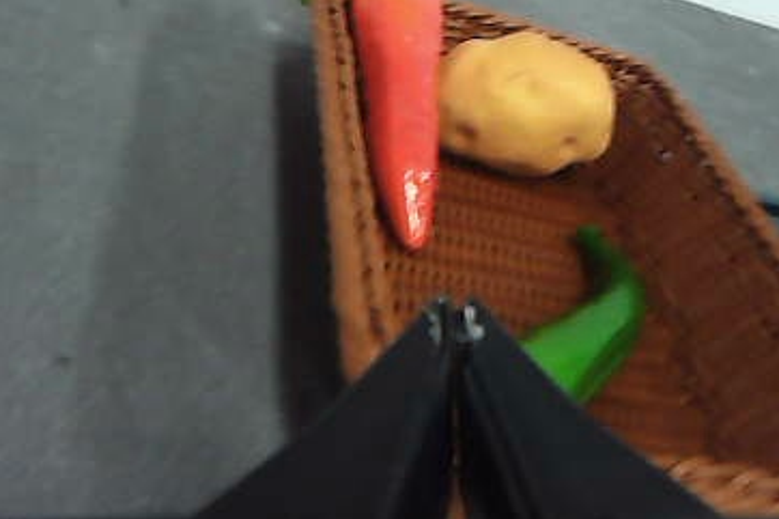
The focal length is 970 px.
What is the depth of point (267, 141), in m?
0.42
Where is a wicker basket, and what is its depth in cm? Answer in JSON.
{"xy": [752, 393], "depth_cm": 35.7}
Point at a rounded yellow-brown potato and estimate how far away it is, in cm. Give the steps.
Pixel: (528, 106)
Opposite edges: (527, 31), (527, 175)
Size in the image = 175 - 31 = 144 px
Actual size ≈ 6.5 cm
Depth = focal length × actual size / size in the image = 970 × 6.5 / 144 = 43.8 cm
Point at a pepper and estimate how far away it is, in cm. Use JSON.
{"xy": [584, 347], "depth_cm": 32.1}
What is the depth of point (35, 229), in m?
0.32
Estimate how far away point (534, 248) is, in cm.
41.5
